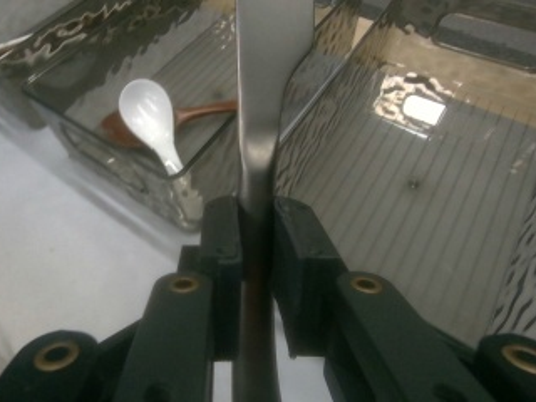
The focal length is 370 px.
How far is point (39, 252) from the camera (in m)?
0.278
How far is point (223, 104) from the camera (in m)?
0.323
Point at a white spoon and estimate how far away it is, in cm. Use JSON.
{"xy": [144, 103], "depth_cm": 31.0}
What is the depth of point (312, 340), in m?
0.075
